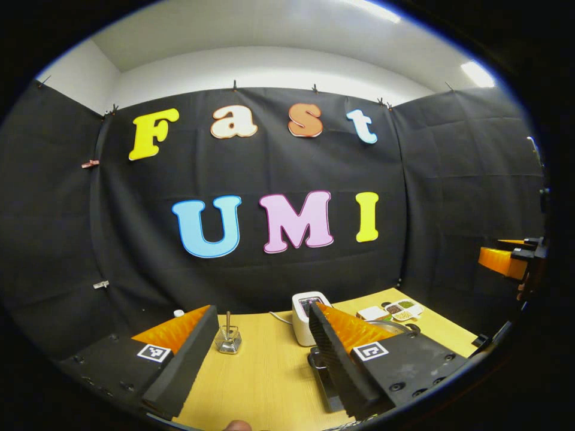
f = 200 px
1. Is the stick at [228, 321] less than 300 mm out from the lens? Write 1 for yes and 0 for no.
0
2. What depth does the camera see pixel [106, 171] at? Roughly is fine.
27 in from the camera.
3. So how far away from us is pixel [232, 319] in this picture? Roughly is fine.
I'd say 30 in.
